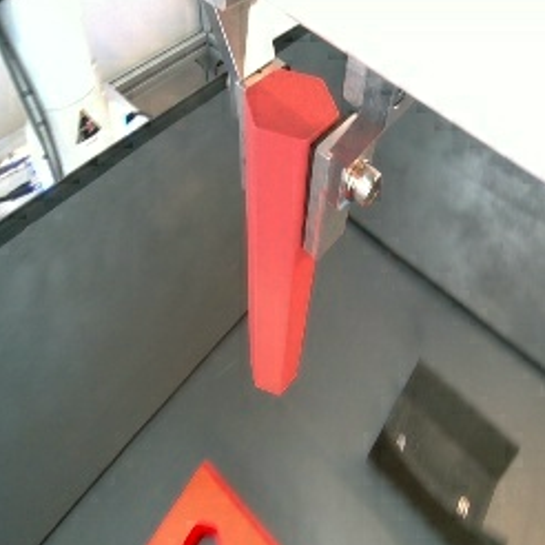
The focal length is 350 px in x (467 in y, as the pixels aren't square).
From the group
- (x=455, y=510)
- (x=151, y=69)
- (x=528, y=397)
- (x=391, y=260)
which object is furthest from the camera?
(x=151, y=69)

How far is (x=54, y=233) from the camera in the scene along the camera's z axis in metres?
0.36

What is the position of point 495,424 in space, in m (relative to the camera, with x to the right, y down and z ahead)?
(0.272, 0.139, 0.421)

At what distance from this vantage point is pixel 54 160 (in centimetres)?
47.3

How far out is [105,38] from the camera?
32.20 inches

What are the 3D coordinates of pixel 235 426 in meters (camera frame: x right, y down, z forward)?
(-0.044, 0.139, 0.416)

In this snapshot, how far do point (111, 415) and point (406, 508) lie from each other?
337mm

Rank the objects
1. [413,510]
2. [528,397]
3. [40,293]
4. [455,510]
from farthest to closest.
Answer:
1. [528,397]
2. [413,510]
3. [40,293]
4. [455,510]

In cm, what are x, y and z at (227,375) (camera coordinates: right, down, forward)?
(-5.9, 10.0, 44.7)

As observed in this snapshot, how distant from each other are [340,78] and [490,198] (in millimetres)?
283

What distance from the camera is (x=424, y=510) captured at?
1.179 ft

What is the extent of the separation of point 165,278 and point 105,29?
2.103 ft

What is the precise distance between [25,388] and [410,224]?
1.695 feet

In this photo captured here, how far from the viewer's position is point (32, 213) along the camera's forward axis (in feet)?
1.18

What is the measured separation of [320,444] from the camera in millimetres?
408

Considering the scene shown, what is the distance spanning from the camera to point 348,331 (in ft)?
1.58

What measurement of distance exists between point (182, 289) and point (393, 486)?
30.1cm

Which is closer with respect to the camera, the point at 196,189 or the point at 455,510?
the point at 455,510

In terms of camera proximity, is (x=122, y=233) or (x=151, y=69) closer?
(x=122, y=233)

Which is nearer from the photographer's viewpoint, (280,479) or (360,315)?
(280,479)

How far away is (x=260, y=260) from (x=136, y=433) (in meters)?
0.32

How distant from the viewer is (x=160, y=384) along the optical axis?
41.9cm

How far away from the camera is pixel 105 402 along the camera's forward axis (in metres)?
0.38
